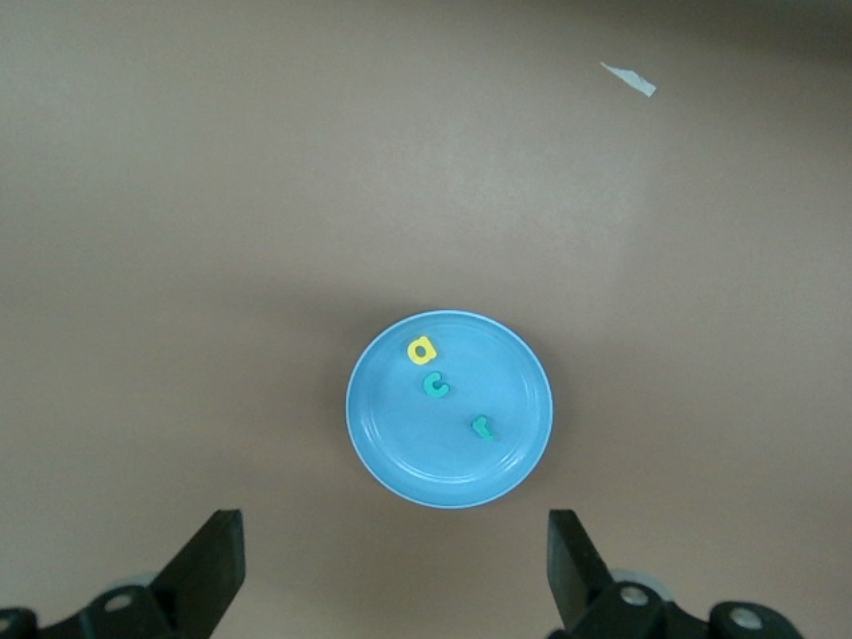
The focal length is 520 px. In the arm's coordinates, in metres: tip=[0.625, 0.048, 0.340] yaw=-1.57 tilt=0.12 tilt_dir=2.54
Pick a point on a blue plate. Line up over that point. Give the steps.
Blue plate: pixel (426, 458)
Spot straight below the gripper: (443, 324)
Offset right in the picture: about -0.019 m
Offset up in the picture: about -0.139 m
Picture right, in the arm's axes = (cos(yaw), sin(yaw)) = (cos(-1.57), sin(-1.57)) = (0.001, -1.000)
Picture up, in the arm's axes = (-sin(yaw), cos(yaw)) = (1.000, 0.001)
Move = offset right * picture right + offset up * picture up = -0.019 * (0.001, -1.000) + (-0.139) * (1.000, 0.001) = (-0.139, 0.019) m
New position = tip + move = (0.625, 0.048) + (-0.139, 0.019) = (0.486, 0.067) m
Length of the move = sqrt((-0.139)^2 + 0.019^2) = 0.140 m
Lined up before moving (within 0.02 m)? 0.140 >= 0.02, so no
